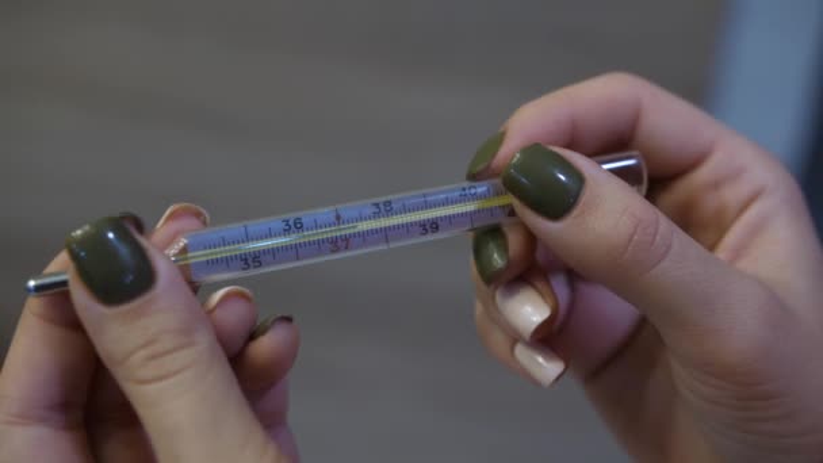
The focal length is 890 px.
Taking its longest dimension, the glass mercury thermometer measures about 11.9 centimeters.
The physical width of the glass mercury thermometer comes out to 0.8 centimeters.
